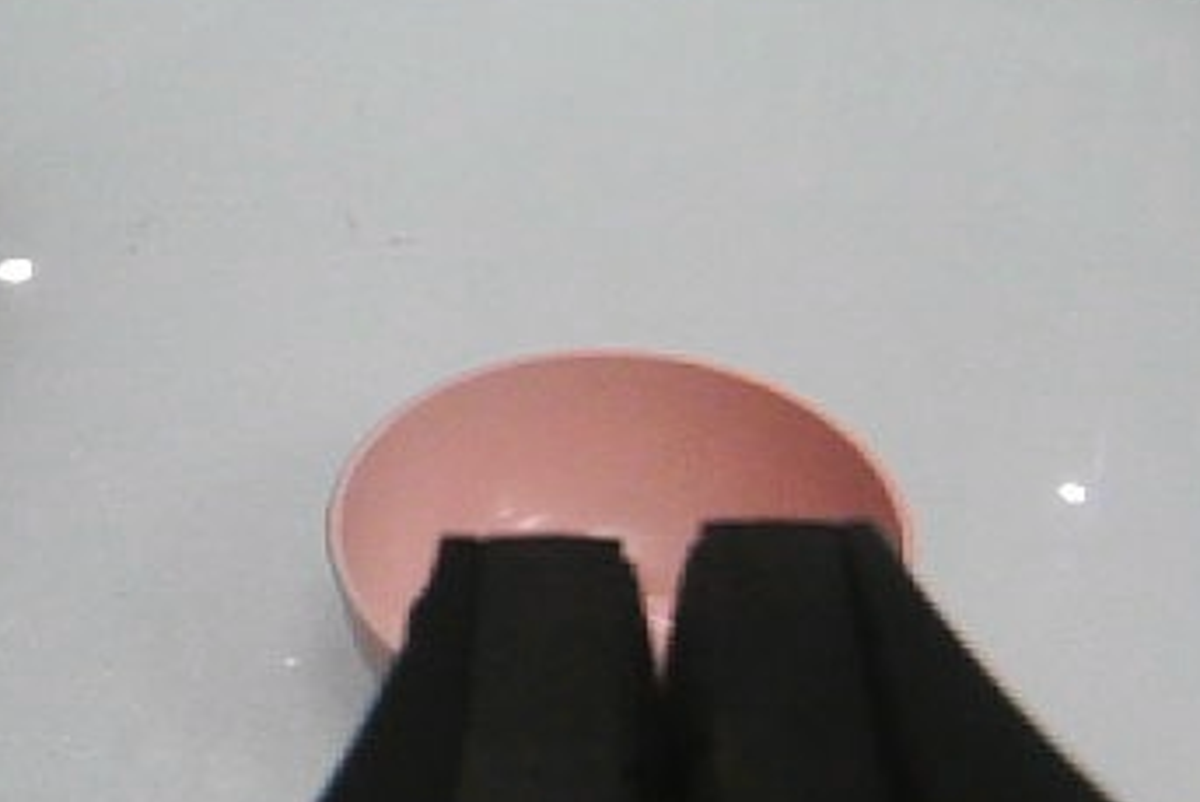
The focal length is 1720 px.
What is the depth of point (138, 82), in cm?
72.6
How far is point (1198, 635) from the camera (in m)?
0.462
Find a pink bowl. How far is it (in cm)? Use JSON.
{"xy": [624, 446], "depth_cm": 46.3}
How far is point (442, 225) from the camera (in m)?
0.633
